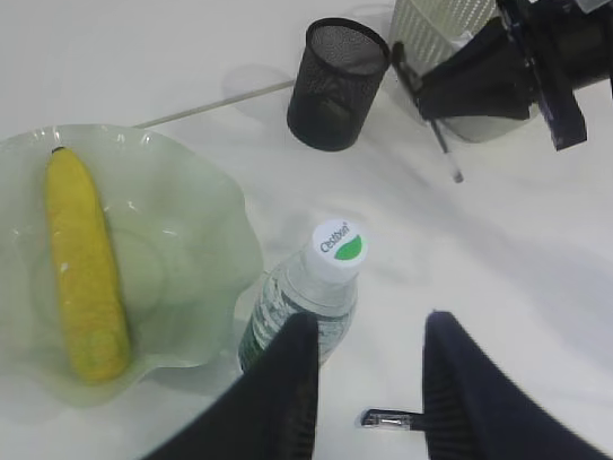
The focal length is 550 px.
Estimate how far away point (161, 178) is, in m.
0.448
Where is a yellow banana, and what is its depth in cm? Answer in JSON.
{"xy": [86, 275], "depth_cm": 37.8}
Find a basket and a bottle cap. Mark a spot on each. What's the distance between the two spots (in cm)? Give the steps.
Basket: at (453, 24), depth ≈ 73.5 cm
Bottle cap: at (334, 253), depth ≈ 28.2 cm
Offset in the image plane ≈ 29.7 cm
Depth offset = 73.5 - 28.2 = 45.3 cm
Straight-line distance = √(offset in the image plane² + depth offset²) = √(29.7² + 45.3²) = 54.2 cm
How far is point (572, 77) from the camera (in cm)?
36.9
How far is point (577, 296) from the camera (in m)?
0.562
